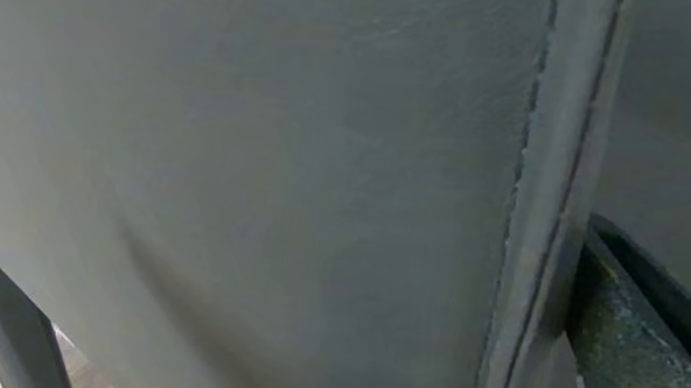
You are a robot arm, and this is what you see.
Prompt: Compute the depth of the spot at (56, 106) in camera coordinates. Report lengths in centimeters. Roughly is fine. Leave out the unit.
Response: 14

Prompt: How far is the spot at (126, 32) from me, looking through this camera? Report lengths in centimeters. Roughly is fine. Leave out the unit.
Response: 11

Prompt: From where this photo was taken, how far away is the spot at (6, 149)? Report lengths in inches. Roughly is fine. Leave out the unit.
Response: 7

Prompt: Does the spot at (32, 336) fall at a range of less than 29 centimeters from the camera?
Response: no

